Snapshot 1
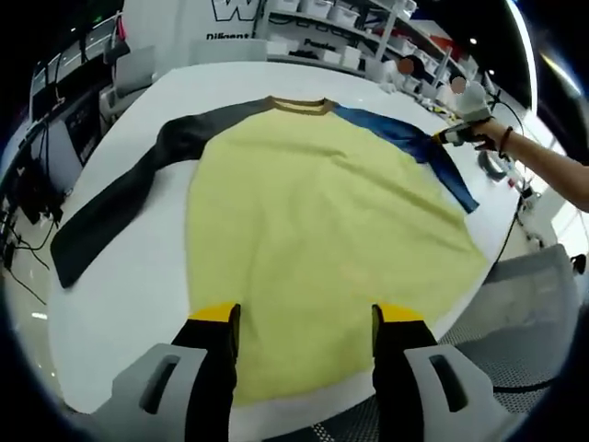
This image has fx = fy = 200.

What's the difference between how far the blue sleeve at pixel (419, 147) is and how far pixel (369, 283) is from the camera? Roughly 7.4 inches farther from the camera.
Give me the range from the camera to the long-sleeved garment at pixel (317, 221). 7.1 inches, roughly.
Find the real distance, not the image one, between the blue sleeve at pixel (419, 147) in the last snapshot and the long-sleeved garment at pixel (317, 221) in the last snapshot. Just about 12.9 inches.
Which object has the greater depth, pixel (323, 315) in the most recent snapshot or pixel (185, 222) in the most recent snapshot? Pixel (185, 222) in the most recent snapshot is farther.
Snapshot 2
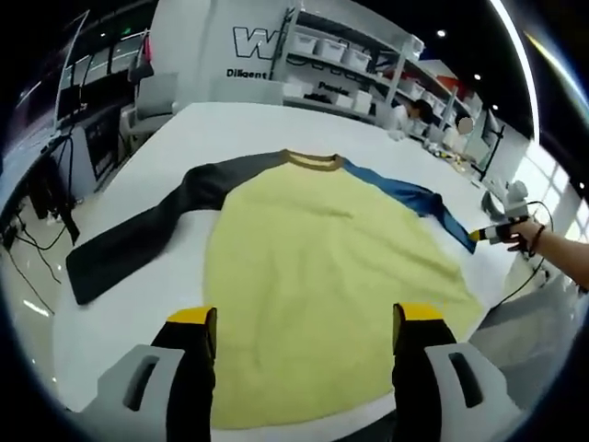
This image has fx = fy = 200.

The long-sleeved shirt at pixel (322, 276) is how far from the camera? It's 7.8 inches away.
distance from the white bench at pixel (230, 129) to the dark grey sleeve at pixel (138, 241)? I'd say 17.3 inches.
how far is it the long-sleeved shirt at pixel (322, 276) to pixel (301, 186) Looks like 6.5 inches.
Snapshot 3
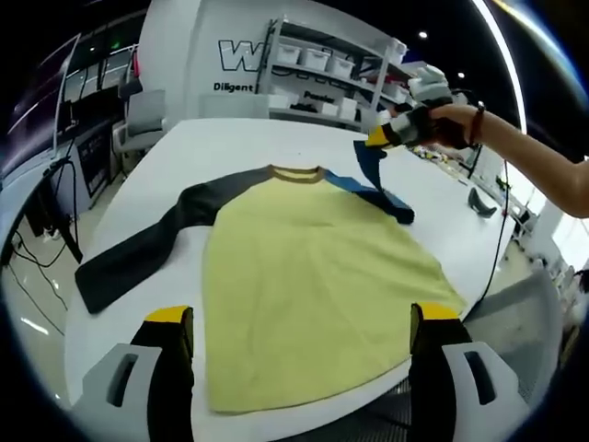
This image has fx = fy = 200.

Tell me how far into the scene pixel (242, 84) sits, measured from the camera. The depth is 79.9 inches.
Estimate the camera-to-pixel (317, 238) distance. Estimated at 11.2 inches.
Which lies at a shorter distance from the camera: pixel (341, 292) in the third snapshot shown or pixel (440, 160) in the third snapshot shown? Pixel (341, 292) in the third snapshot shown, by the look of it.
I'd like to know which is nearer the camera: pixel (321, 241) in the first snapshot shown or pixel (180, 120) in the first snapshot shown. Pixel (321, 241) in the first snapshot shown, it seems.
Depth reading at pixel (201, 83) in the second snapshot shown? Roughly 69.5 inches.
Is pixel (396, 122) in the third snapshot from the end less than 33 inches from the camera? Yes
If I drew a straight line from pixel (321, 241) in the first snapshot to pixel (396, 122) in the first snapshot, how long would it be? Best guess: 13.9 inches.
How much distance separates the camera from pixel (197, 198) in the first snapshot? Its depth is about 6.7 inches.
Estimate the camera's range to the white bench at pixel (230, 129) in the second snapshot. About 19.4 inches from the camera.
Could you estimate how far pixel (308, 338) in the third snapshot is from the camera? 6.6 inches or so.
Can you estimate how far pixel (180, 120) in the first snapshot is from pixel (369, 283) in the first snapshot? The distance is about 11.8 inches.
